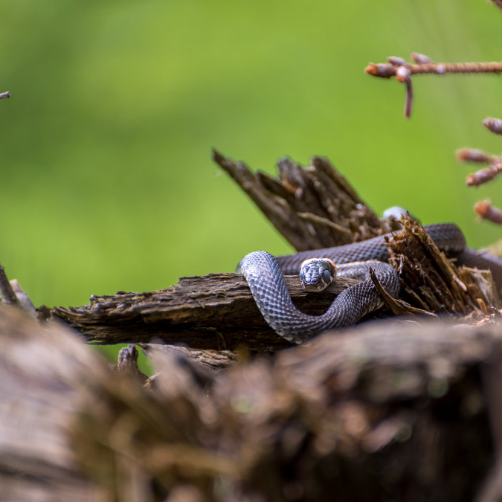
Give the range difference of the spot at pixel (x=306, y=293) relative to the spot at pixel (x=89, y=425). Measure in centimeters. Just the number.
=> 24.3
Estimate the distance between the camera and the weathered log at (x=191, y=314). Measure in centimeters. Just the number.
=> 43.2
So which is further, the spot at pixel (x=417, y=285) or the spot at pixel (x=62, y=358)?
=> spot at pixel (x=417, y=285)
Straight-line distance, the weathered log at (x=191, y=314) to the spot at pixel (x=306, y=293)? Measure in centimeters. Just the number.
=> 9.6
